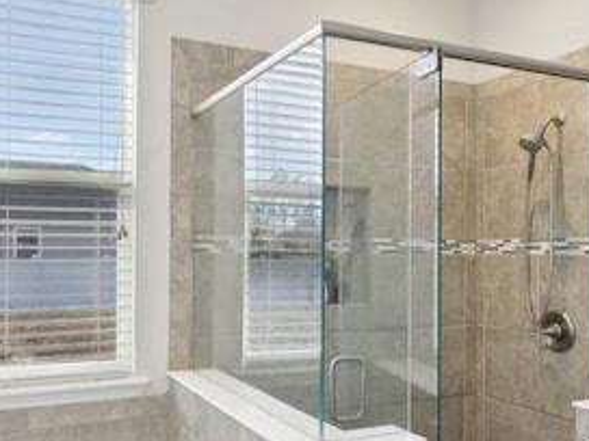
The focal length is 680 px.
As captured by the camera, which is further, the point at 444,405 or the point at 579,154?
the point at 444,405

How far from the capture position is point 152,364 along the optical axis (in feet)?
8.52

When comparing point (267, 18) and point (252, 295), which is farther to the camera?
point (267, 18)

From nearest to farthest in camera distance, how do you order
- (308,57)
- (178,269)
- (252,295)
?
(308,57)
(252,295)
(178,269)

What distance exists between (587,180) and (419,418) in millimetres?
1199

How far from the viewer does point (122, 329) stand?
259 centimetres

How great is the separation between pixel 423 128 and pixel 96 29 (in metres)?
1.39

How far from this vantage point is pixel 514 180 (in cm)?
293

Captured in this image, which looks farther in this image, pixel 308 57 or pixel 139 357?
pixel 139 357

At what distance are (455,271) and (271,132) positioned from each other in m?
1.39

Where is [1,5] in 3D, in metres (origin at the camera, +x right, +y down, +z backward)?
(-1.03, -0.76, -2.44)

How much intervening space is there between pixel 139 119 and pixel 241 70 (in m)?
0.47

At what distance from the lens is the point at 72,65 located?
255 centimetres

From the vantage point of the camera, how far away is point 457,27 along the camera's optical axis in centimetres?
333

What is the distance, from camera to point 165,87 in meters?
2.66

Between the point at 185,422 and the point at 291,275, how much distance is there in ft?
2.73

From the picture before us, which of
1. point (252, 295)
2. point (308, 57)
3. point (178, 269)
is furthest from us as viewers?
point (178, 269)

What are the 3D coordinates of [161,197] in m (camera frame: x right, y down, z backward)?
(-0.51, -0.08, -2.64)

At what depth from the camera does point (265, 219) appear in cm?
214

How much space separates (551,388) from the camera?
2725 millimetres

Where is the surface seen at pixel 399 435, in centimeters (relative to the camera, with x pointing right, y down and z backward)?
(28, 58, -179)

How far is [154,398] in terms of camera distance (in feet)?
8.49

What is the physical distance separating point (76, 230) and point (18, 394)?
0.62m
